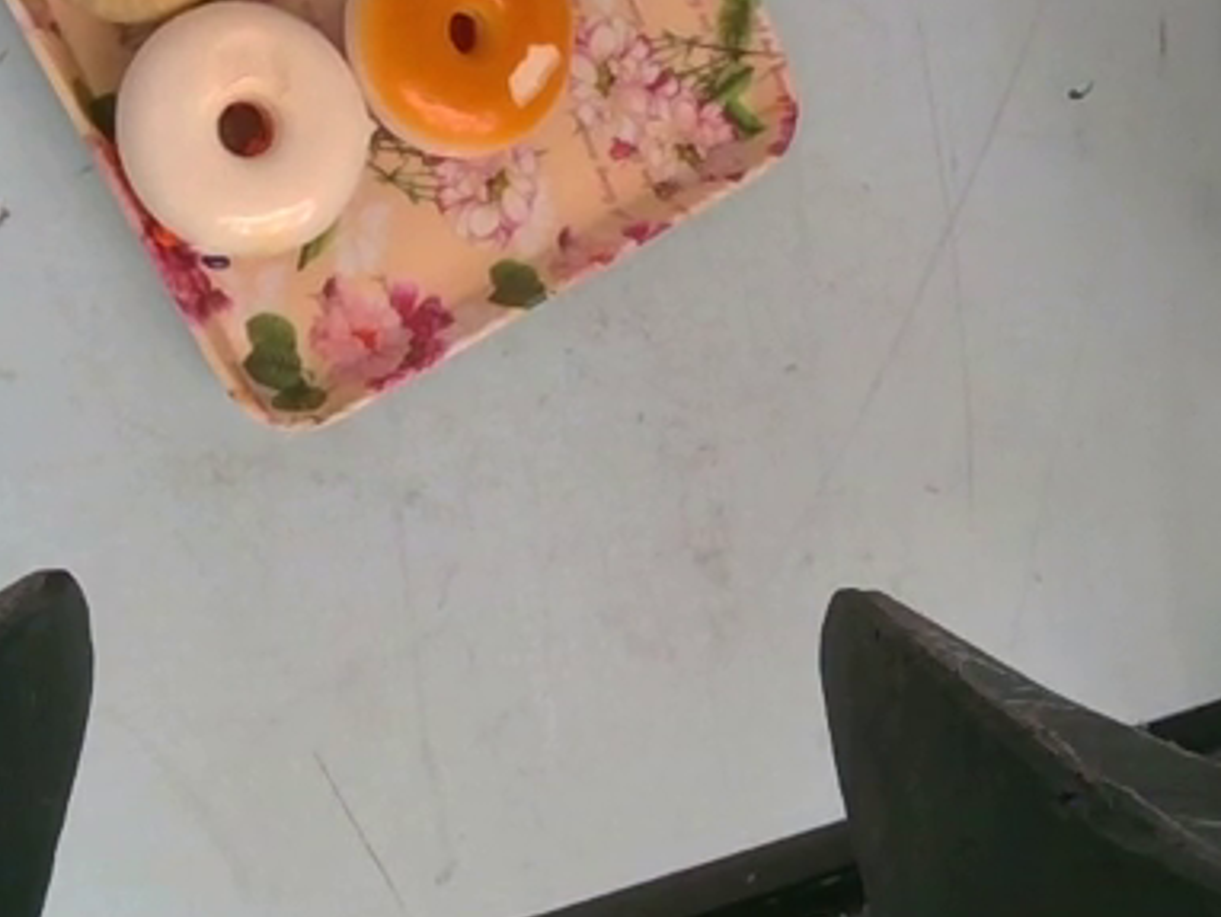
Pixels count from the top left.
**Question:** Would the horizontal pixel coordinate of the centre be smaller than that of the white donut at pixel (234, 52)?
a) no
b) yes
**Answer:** a)

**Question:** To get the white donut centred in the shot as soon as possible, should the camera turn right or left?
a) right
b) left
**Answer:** b)

